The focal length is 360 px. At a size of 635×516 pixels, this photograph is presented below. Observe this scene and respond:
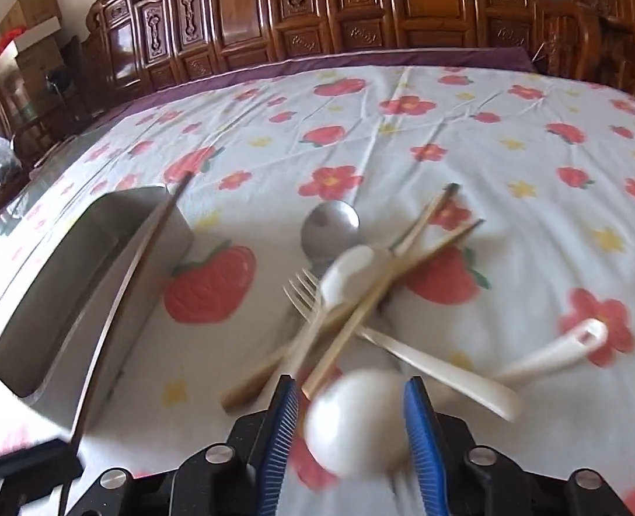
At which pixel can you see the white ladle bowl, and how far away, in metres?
[359,425], 0.145 metres

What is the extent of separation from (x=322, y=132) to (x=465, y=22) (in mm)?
903

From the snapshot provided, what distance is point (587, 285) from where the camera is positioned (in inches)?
7.30

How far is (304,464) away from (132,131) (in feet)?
2.36

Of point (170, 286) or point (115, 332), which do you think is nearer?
point (115, 332)

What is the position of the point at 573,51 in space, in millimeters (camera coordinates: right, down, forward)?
(488, -436, 494)

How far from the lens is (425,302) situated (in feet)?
0.68

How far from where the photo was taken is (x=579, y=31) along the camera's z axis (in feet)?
1.40

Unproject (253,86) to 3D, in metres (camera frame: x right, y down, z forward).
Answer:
(-0.123, -0.320, 0.608)

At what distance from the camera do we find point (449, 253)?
231 mm

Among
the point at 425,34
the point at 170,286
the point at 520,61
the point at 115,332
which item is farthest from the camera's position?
the point at 425,34

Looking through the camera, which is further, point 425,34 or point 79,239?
point 425,34

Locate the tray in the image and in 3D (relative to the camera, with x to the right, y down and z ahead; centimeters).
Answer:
(119, 302), at (-13.9, 2.7, 22.4)

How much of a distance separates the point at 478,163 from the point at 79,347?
349 mm

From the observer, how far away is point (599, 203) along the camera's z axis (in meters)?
0.23

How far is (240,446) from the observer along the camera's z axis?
0.08 metres

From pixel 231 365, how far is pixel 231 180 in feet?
0.71

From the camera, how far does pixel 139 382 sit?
8.50 inches

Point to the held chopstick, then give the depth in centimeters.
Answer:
[145,243], 25.0 centimeters

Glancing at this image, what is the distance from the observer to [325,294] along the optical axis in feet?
0.68
